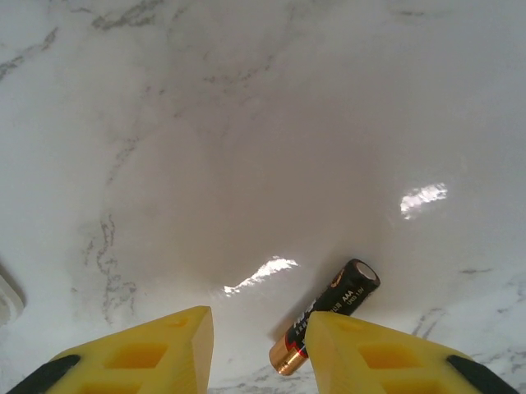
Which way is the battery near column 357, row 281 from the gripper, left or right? Looks like right.
